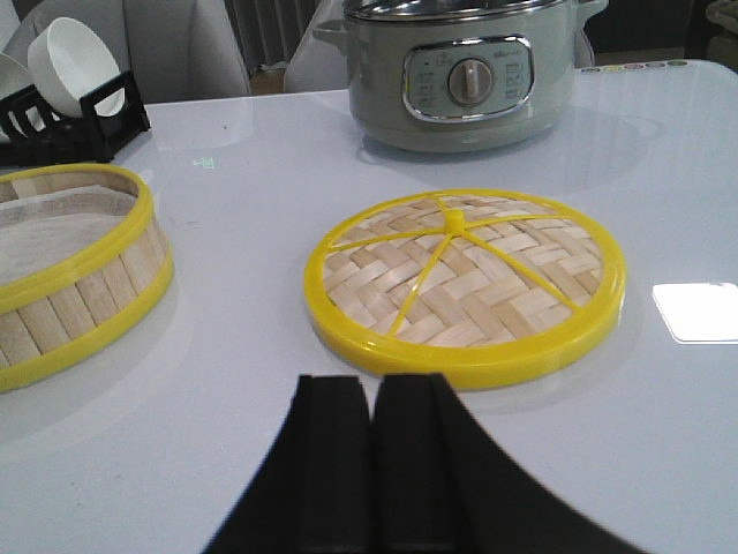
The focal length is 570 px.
Which is nearer to the camera, would you say: point <337, 338> or point <59, 146>?
A) point <59, 146> B) point <337, 338>
Answer: B)
dist point <61, 104> to point <337, 338>?
A) 52.0cm B) 109.4cm C) 24.7cm D) 11.8cm
Answer: A)
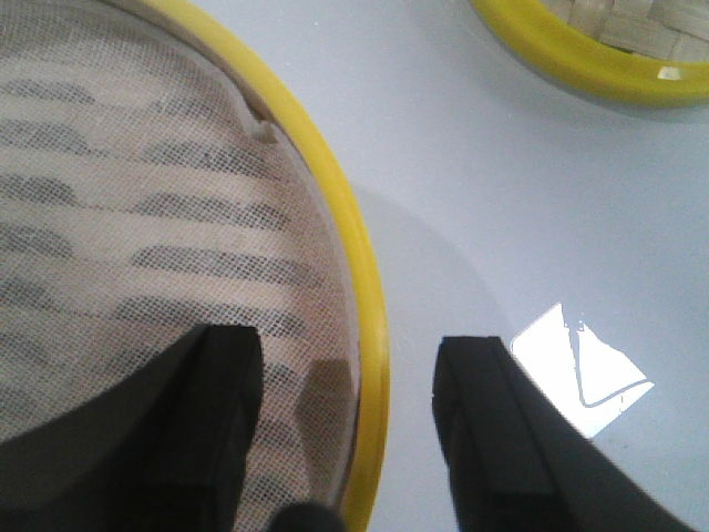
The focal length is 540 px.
Which is nearer to the camera, would you say: point <454, 423> or point <32, 254>?
A) point <32, 254> B) point <454, 423>
Answer: B)
dist point <23, 145> to point <223, 484>?
A) 14.0cm B) 6.9cm
Answer: A)
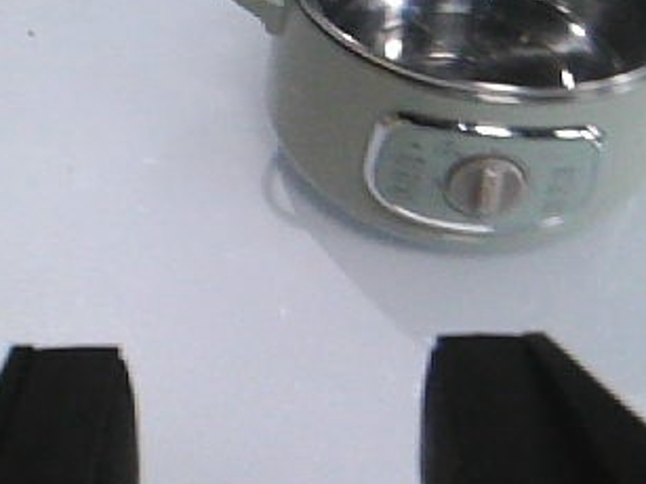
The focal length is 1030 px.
Which is nearer to the camera, would you say: point <152, 474> or point <217, 270>?
A) point <152, 474> B) point <217, 270>
Answer: A)
dist point <152, 474> to point <194, 363>?
A) 3.3cm B) 1.6cm C) 6.7cm
Answer: C)
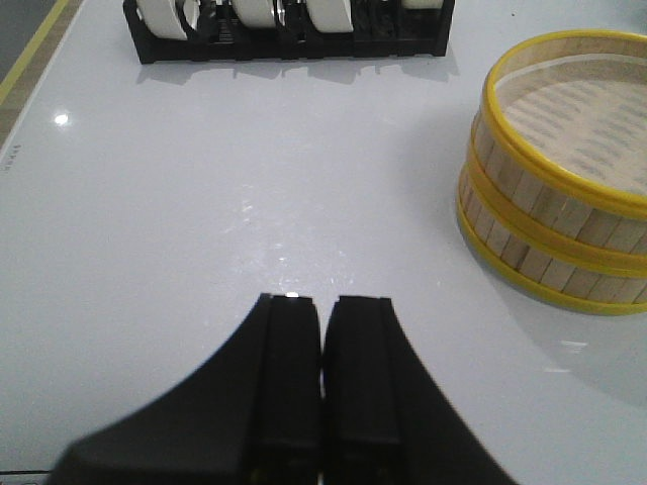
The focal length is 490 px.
Which is nearer to the camera, would you say: point <632, 410> or point <457, 181>?
A) point <632, 410> B) point <457, 181>
Answer: A)
dist point <494, 191> to point <632, 410>?
A) 8.7cm B) 18.5cm
Answer: B)
